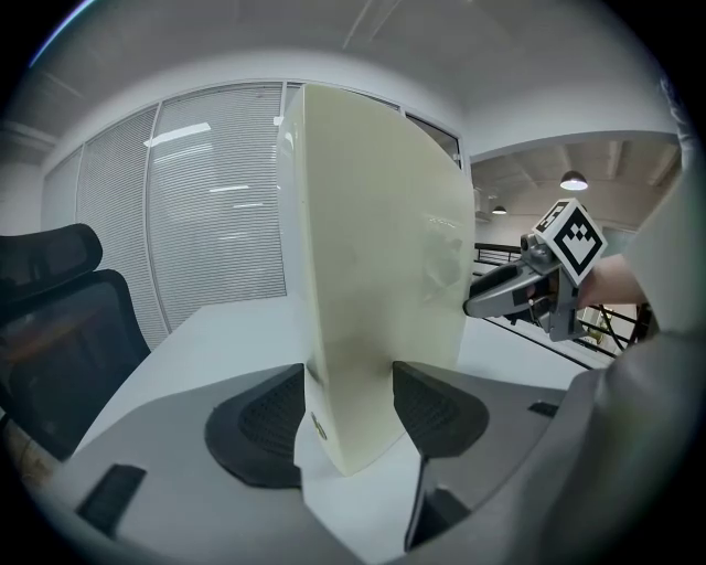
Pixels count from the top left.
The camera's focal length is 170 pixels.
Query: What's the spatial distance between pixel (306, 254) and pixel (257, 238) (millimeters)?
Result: Approximately 1215 millimeters.
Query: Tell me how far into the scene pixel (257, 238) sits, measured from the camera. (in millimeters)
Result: Approximately 1057 millimeters.
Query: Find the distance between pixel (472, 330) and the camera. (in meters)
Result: Approximately 0.397 meters.
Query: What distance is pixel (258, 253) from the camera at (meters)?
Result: Approximately 1.081 meters.
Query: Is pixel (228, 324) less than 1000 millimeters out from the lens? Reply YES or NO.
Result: YES.
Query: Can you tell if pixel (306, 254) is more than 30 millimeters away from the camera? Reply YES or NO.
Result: YES.
